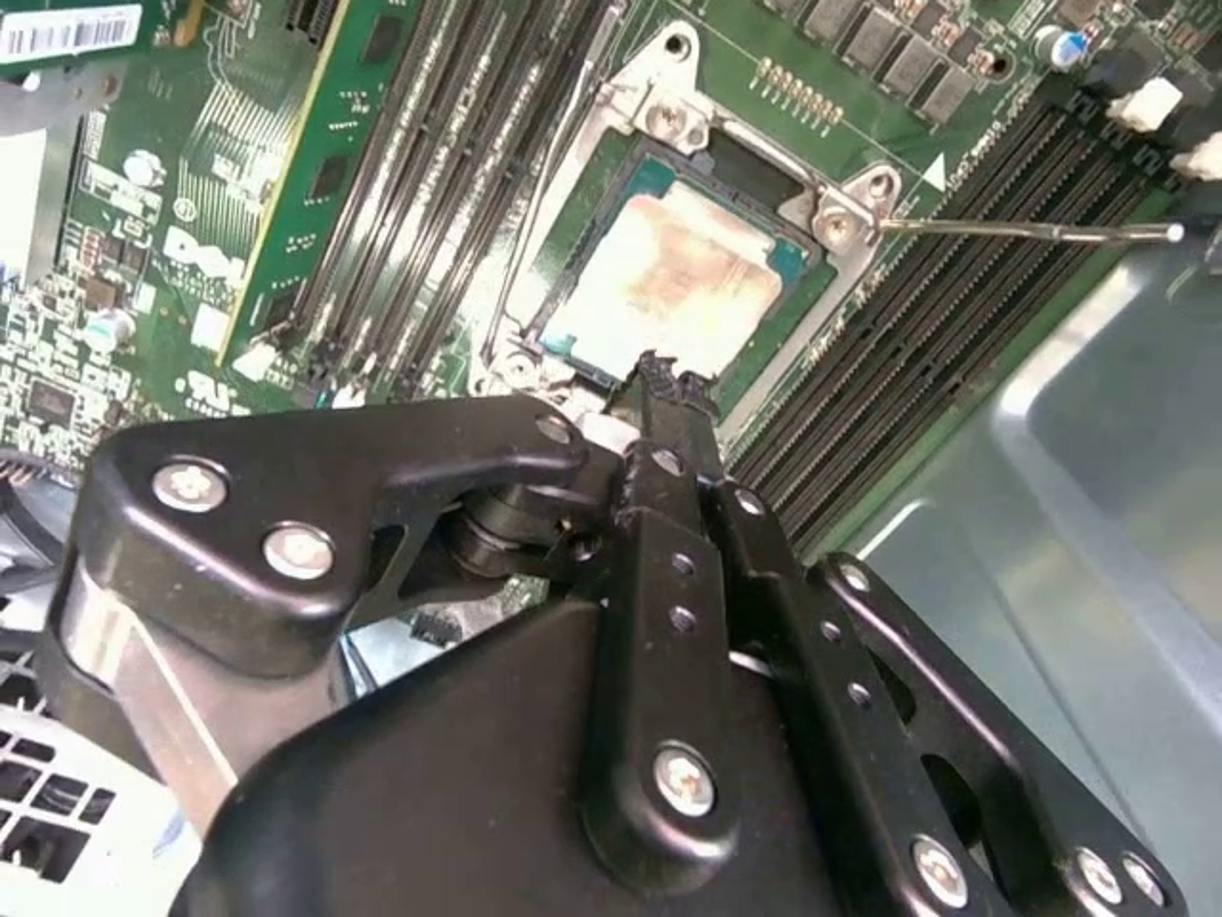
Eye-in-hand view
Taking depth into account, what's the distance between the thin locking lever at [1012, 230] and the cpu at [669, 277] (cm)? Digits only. 7.8
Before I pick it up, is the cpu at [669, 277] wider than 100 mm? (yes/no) no
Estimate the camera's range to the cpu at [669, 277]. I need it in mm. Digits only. 178
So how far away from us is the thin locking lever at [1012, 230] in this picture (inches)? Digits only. 6.7
